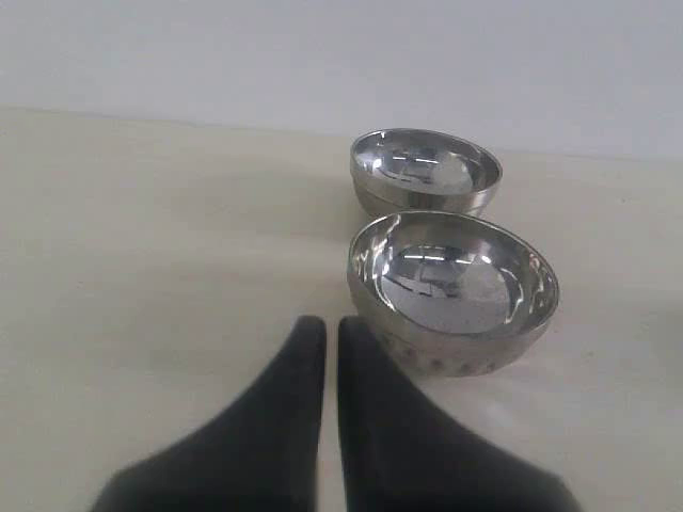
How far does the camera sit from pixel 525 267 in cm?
36.3

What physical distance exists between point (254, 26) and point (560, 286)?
1.406 feet

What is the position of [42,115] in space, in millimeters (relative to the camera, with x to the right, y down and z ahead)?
(-374, -147, 667)

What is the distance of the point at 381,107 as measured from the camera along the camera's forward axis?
653 mm

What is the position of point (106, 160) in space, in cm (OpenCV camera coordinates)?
(-25.5, -7.9, 57.8)

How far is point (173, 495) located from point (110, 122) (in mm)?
695

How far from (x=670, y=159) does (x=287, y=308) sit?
56.1cm

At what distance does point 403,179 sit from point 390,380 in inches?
16.96

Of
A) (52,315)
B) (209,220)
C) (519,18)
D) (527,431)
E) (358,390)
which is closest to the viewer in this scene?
(358,390)

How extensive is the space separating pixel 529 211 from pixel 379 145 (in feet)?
0.583

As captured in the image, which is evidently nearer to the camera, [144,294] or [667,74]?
[144,294]

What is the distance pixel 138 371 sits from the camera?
341 millimetres

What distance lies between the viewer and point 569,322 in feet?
1.350

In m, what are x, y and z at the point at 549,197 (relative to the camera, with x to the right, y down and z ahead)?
(0.230, -0.038, 0.580)

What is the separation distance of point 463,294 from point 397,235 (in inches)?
2.48

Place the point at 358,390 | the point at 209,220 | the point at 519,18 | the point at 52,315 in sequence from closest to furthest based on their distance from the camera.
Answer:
the point at 358,390
the point at 52,315
the point at 209,220
the point at 519,18

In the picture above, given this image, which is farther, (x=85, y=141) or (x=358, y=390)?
(x=85, y=141)

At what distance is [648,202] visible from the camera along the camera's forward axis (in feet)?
1.923

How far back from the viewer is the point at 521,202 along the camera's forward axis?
567 millimetres

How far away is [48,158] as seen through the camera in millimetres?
572

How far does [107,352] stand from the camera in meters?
0.352

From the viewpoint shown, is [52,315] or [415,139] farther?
[415,139]

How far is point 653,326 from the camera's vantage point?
1.355 feet
